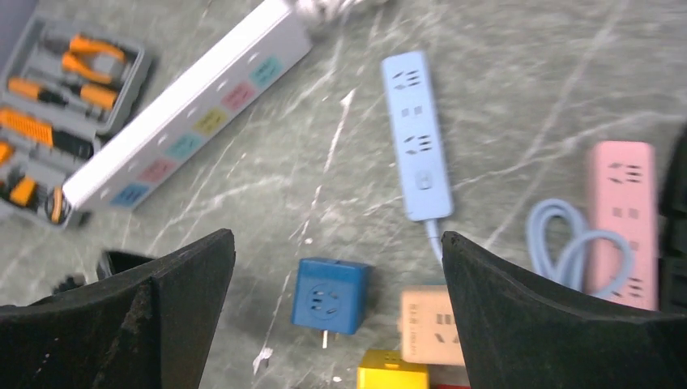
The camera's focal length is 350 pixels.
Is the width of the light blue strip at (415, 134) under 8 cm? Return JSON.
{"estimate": true}

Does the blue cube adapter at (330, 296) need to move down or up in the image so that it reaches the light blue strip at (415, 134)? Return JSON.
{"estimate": "up"}

